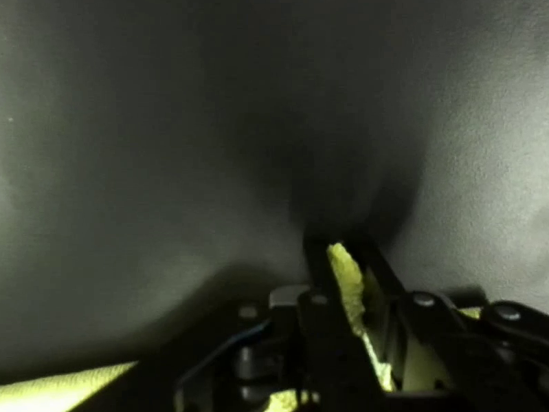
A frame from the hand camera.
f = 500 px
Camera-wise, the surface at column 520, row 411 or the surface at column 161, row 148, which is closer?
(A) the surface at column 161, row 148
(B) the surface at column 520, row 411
(B) the surface at column 520, row 411
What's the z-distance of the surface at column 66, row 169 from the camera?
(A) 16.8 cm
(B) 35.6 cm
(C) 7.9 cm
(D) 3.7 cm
(A) 16.8 cm
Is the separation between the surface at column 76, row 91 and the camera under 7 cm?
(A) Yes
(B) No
(B) No
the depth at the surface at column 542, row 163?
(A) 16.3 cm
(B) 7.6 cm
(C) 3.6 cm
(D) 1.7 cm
(A) 16.3 cm
